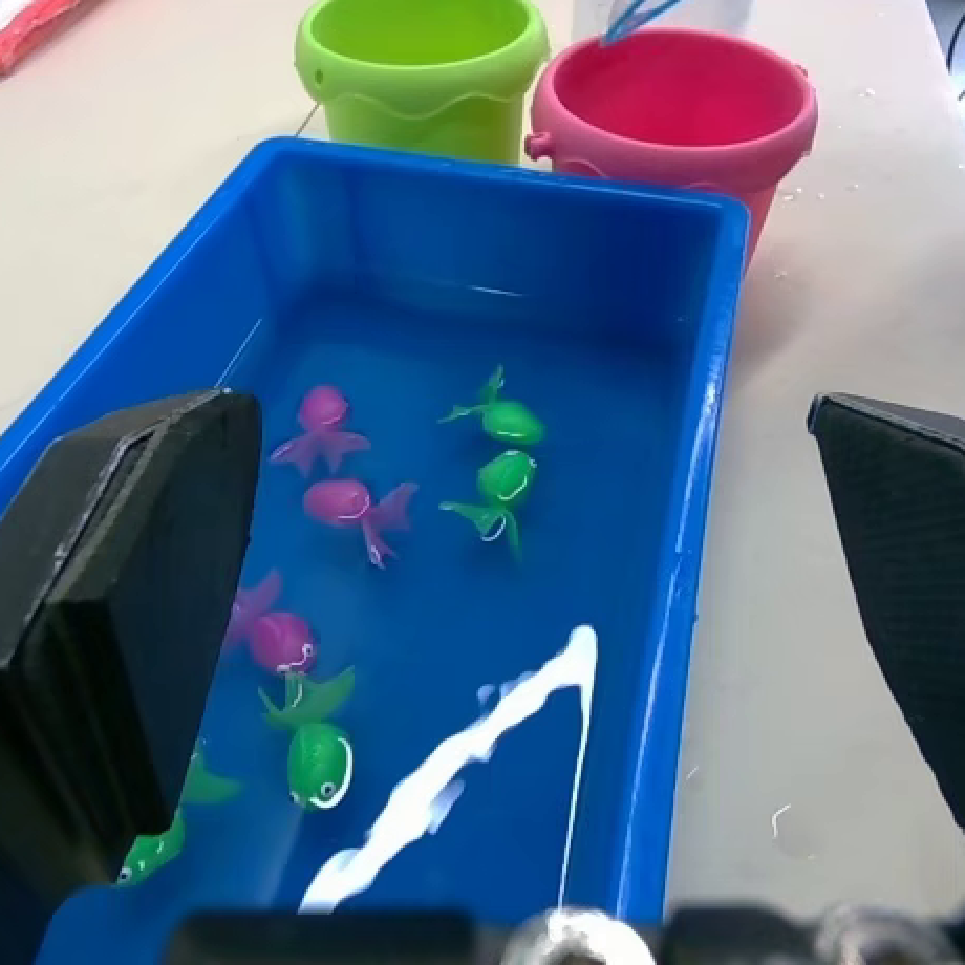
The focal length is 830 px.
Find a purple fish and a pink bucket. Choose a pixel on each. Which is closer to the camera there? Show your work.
Purple fish: pixel (282, 645), depth ≈ 24.9 cm
Pink bucket: pixel (668, 105), depth ≈ 37.3 cm
Comparison: 24.9 < 37.3
Closer: purple fish
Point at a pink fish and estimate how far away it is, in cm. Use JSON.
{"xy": [336, 502], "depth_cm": 28.6}
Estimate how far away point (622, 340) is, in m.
0.330
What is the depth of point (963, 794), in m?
0.074
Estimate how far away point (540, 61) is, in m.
0.362
